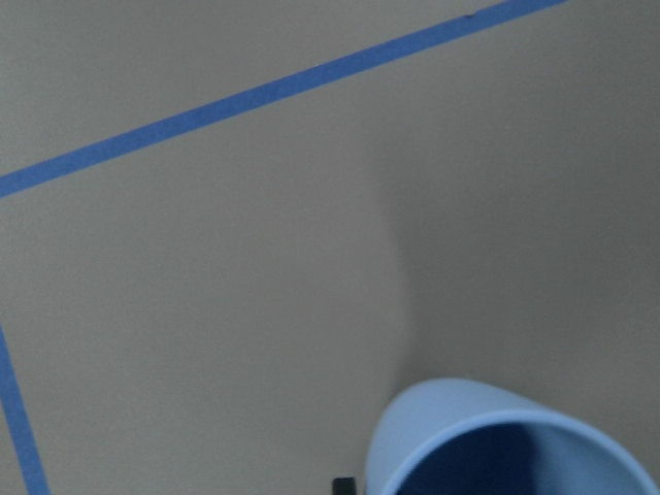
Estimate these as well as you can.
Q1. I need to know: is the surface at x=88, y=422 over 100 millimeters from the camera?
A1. yes

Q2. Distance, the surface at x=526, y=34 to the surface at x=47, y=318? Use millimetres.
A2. approx. 271 millimeters

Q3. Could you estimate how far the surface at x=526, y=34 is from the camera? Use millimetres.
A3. approx. 236 millimeters

